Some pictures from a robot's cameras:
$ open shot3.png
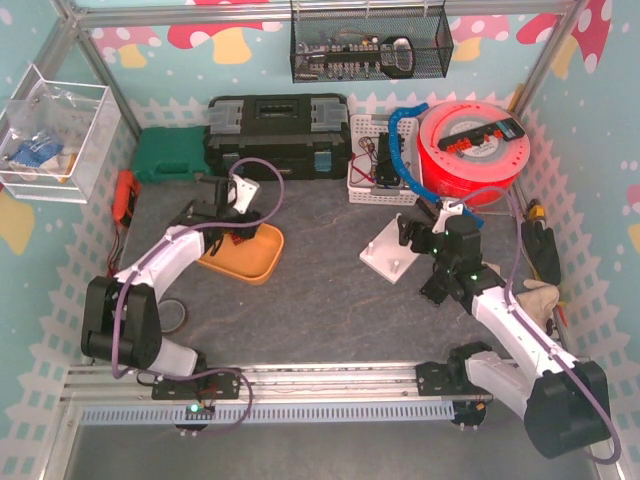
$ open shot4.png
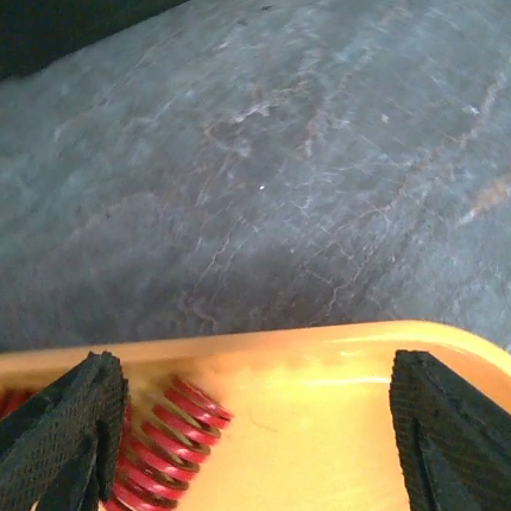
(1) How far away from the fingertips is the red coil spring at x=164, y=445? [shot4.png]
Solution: 0.101 m in a straight line.
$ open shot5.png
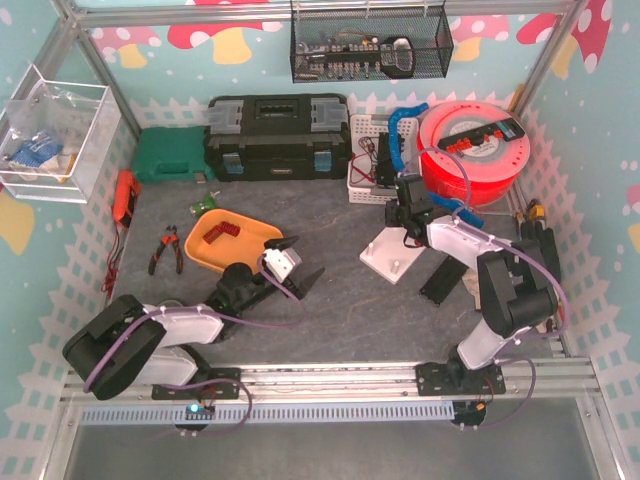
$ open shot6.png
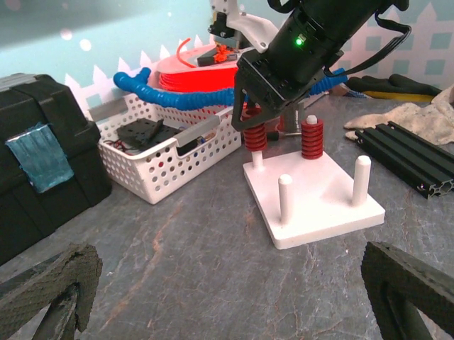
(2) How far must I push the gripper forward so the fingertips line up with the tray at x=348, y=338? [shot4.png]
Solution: Estimated 0.058 m.
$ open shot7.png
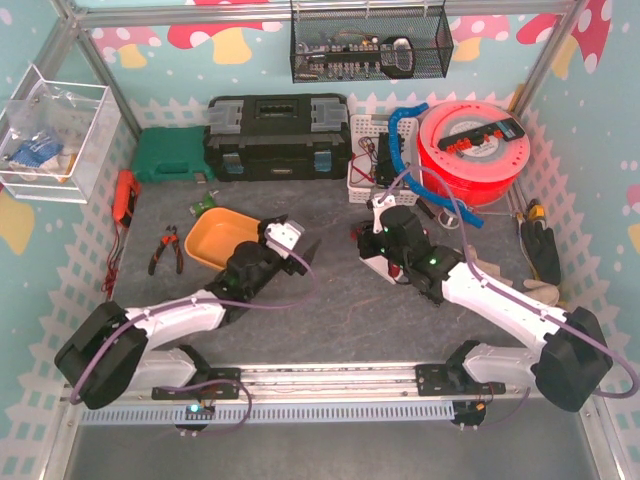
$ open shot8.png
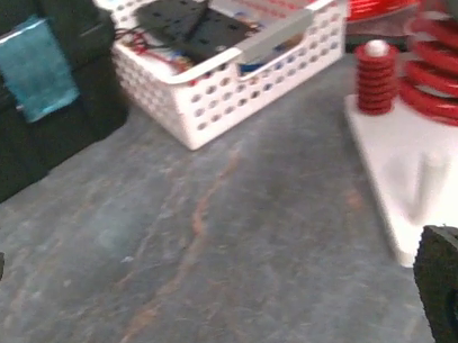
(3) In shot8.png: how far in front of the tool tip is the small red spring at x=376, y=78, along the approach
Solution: 0.247 m ahead.
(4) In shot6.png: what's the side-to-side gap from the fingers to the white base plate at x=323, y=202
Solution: 0.103 m to the right.
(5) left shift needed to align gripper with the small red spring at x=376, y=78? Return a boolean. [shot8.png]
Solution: False
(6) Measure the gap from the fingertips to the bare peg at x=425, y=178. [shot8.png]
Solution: Something like 0.200 m.
